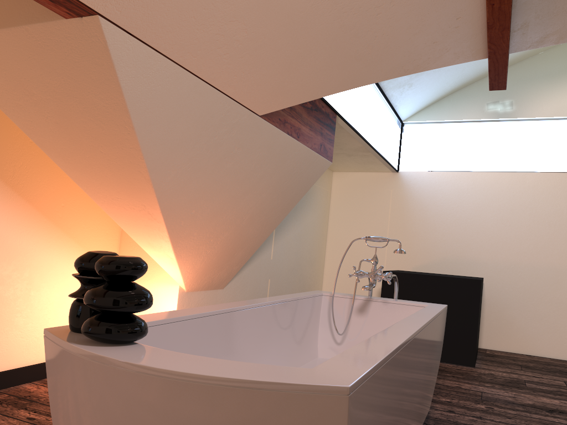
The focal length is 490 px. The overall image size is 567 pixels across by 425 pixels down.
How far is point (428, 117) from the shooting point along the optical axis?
5.72 m

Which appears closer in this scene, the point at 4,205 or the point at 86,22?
the point at 86,22

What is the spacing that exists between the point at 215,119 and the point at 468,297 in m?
3.08

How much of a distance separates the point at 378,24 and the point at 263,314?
1.36 m

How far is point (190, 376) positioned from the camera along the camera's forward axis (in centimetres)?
94

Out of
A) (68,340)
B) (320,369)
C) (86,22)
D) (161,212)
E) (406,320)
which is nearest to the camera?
(320,369)

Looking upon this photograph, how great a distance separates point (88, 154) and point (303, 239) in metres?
3.39

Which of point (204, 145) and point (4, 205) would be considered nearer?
point (204, 145)

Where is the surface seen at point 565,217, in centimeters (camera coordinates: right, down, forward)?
(291, -15, 506)

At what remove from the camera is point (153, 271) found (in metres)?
3.38

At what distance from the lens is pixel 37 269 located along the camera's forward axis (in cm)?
290

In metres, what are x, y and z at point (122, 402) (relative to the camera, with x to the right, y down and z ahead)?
(-0.33, 0.35, 1.01)

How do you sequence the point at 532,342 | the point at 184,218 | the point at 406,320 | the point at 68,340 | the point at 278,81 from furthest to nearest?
the point at 532,342, the point at 184,218, the point at 278,81, the point at 406,320, the point at 68,340

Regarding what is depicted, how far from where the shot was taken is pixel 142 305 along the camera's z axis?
3.69 ft

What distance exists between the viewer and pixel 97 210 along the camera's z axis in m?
3.30

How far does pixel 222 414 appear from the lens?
3.09 feet

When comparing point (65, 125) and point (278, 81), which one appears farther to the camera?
point (278, 81)

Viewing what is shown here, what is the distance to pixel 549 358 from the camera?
16.5 feet

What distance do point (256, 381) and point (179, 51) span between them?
1.30 m

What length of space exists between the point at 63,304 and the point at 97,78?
6.11ft

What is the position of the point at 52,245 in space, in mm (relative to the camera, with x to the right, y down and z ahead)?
(-1404, 84, 2986)

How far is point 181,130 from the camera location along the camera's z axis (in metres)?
2.11

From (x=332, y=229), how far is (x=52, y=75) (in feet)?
14.9
